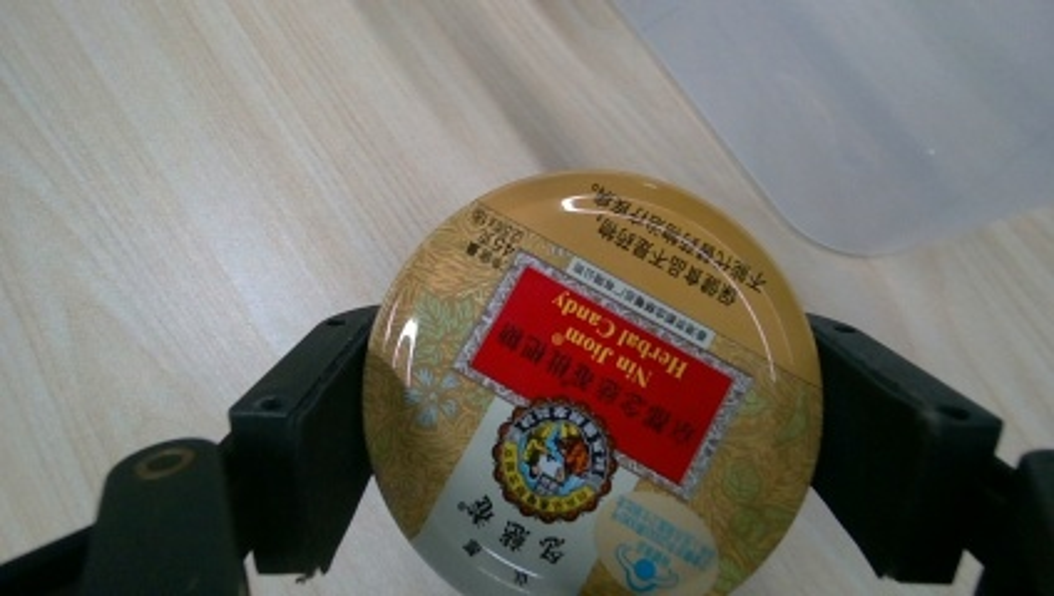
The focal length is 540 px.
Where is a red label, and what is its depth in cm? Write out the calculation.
Pixel: (560, 351)
Opposite edges: (499, 317), (705, 431)
Size in pixels = sqrt((705 - 499)^2 + (431 - 317)^2) = 235 px
Physical size: about 3.4 cm
Depth = focal length * physical size / size in pixels = 540 * 3.4 / 235 = 7.8 cm
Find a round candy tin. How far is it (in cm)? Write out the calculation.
Pixel: (595, 406)
Opposite edges: (366, 383), (819, 383)
Size in pixels = 819 - 366 = 453 px
Physical size: about 6.7 cm
Depth = focal length * physical size / size in pixels = 540 * 6.7 / 453 = 8.0 cm
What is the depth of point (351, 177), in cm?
14.9
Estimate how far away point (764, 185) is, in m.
0.148
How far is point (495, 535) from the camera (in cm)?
7.8
